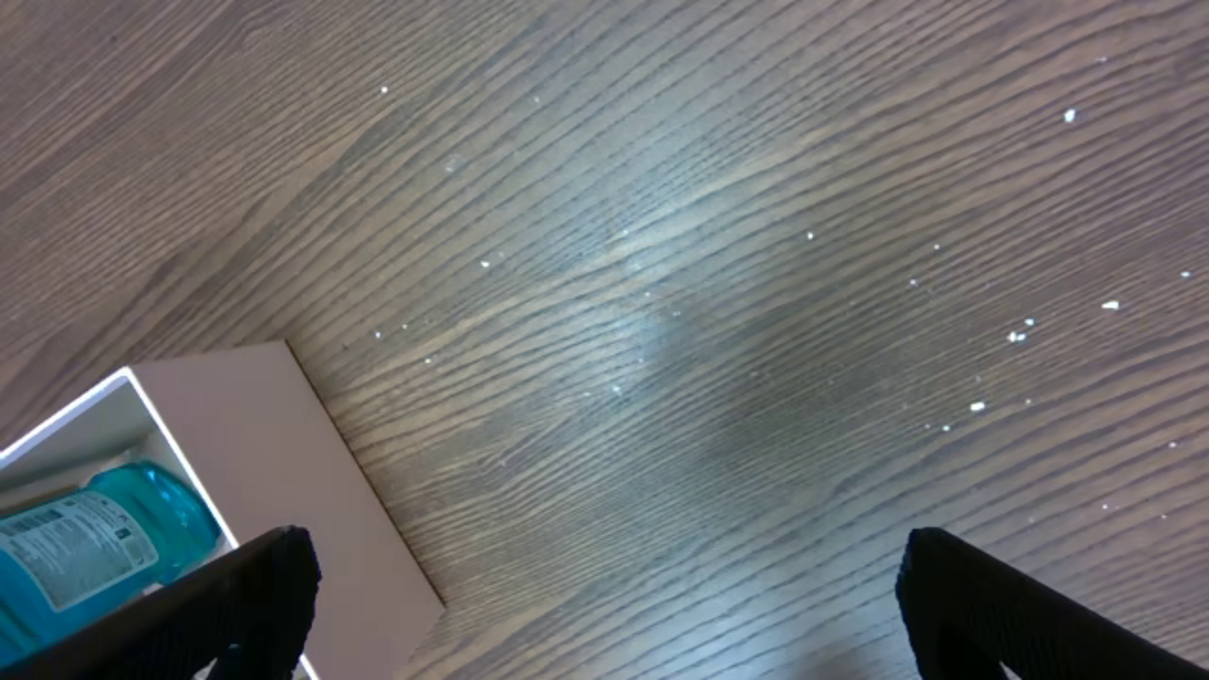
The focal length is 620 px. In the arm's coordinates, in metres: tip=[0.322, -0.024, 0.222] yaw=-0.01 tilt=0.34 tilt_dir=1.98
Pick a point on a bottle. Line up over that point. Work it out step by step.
Bottle: at (110, 539)
Going straight down, the gripper lands at: (664, 355)
Offset right in the image ≈ -0.292 m
Offset up in the image ≈ -0.101 m
Image right, in the arm's axes = (cos(yaw), sin(yaw)) = (cos(-0.01), sin(-0.01)) = (1.000, -0.010)
Image up, in the arm's axes = (-sin(yaw), cos(yaw)) = (0.010, 1.000)
Move = offset right × image right + offset up × image up = -0.292 × (1.000, -0.010) + (-0.101) × (0.010, 1.000) = (-0.293, -0.098) m
Goal = tip + move = (0.322, -0.024) + (-0.293, -0.098) = (0.029, -0.122) m
Distance to move = √((-0.293)² + (-0.098)²) = 0.309 m
Lined up before moving (within 0.02 m)? 0.309 ≥ 0.02, so no
